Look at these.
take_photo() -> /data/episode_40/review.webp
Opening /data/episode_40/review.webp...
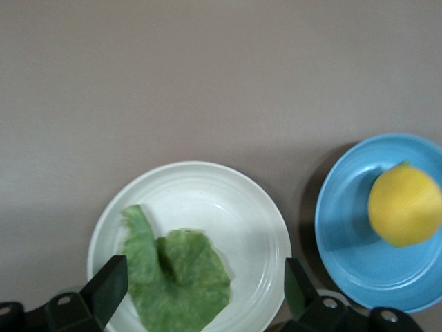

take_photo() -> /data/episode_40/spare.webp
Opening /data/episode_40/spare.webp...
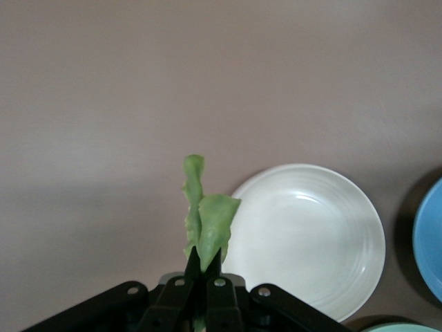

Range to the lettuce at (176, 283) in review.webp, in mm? The depth is 267 mm.
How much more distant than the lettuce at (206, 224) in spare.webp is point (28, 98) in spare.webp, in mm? It's 209 mm deeper.
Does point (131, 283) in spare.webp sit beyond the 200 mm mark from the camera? no
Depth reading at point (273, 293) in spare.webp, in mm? It's roughly 109 mm from the lens.
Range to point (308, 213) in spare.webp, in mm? 328 mm, roughly.
